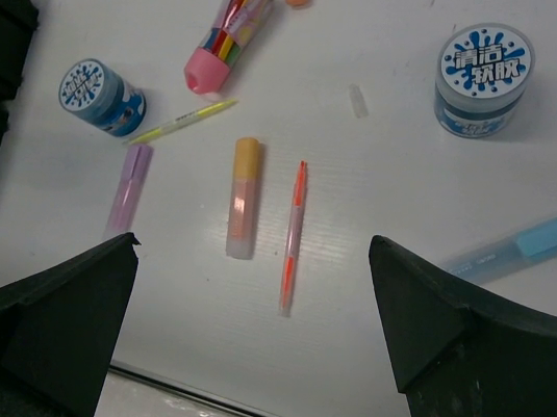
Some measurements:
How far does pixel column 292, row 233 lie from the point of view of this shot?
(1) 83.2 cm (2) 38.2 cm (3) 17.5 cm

2

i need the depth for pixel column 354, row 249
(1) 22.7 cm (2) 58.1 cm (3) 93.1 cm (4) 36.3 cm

4

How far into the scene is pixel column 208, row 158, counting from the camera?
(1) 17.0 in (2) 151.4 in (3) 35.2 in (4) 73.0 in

1

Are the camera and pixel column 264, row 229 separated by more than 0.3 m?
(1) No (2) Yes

2

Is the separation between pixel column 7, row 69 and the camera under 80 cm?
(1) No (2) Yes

2

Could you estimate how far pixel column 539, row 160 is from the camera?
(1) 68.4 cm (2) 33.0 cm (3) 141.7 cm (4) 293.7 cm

2

